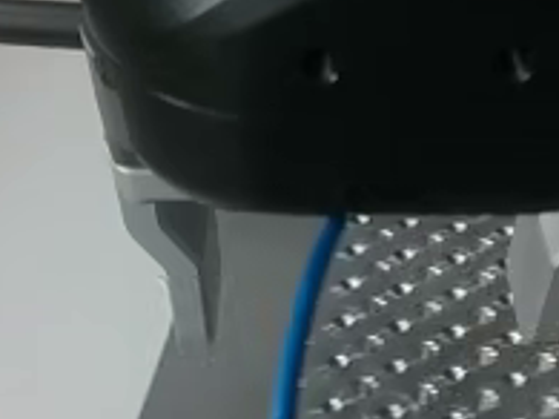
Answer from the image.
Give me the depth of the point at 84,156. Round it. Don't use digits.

one hundred forty-seven centimetres

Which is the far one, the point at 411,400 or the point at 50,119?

the point at 50,119

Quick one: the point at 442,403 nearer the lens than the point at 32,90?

yep

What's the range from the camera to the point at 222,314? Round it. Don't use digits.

thirty-two centimetres

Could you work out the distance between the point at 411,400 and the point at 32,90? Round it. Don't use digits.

one hundred forty-seven centimetres

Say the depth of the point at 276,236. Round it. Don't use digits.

thirty-five centimetres

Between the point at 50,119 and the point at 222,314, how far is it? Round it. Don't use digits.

one hundred thirty-one centimetres

